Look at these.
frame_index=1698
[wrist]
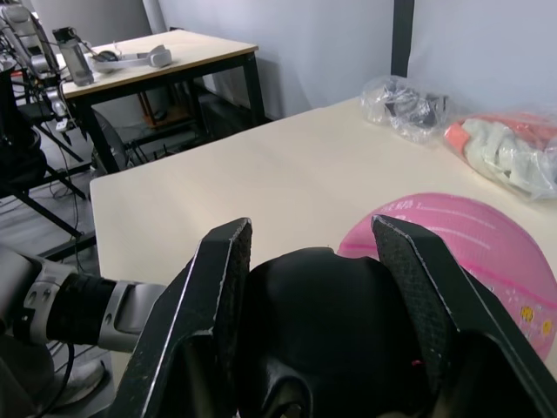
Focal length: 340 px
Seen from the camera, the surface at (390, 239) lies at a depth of 8.4cm.
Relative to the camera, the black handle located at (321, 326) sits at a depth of 6.8cm.
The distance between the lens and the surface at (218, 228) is 8.7cm.
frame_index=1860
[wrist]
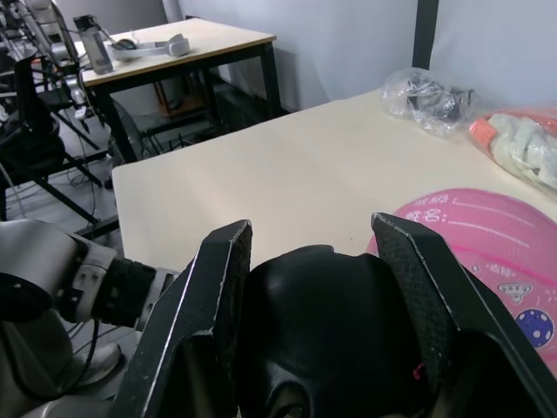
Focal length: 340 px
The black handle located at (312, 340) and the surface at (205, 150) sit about 77.1cm from each other.
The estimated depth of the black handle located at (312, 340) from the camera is 6.6cm.
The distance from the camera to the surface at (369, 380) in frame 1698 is 6.1cm.
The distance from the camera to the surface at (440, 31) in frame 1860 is 95.4cm.
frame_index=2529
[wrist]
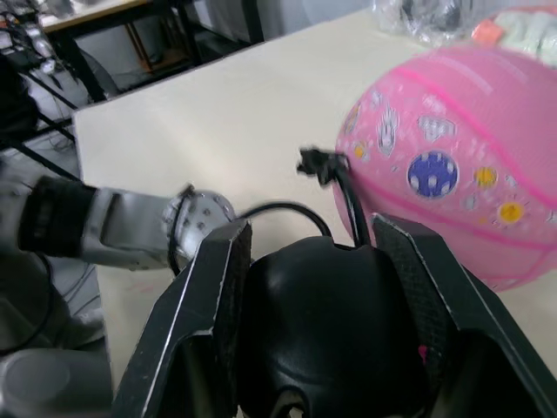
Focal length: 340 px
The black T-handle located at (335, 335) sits 7.0cm from the camera.
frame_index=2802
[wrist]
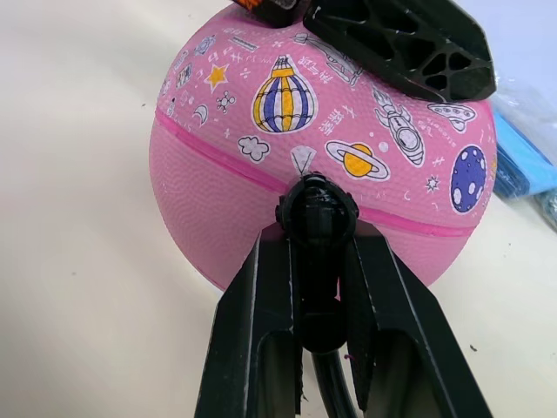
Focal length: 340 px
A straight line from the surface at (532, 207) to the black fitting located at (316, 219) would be 54.8cm long.
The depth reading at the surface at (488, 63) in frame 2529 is 20.4cm.
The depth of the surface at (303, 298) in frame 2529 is 7.5cm.
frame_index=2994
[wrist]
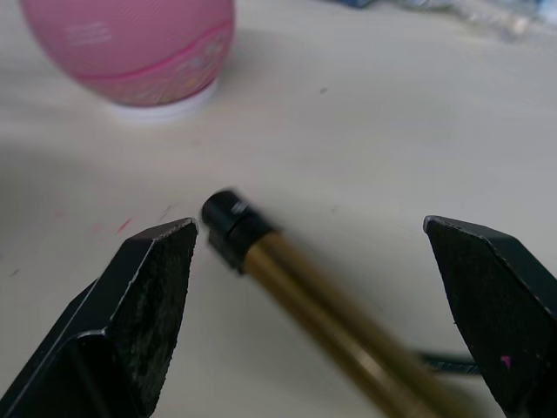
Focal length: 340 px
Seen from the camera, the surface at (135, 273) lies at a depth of 6.4cm.
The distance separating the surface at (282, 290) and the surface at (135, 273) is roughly 12.9cm.
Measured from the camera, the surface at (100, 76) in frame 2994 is 27.0cm away.
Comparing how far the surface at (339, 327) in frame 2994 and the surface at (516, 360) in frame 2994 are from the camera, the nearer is the surface at (516, 360) in frame 2994.
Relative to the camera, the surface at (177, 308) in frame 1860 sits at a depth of 6.1cm.
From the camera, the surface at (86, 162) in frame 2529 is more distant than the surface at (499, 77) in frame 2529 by 36.6cm.
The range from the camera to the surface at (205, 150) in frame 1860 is 80.1cm.
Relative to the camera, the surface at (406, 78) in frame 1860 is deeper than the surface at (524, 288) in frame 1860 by 53.4cm.
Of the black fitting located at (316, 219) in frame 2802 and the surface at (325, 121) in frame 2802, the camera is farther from the surface at (325, 121) in frame 2802.
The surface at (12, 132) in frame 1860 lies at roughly 157.8cm from the camera.
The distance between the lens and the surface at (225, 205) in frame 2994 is 21.5cm.
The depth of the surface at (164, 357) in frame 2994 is 7.3cm.
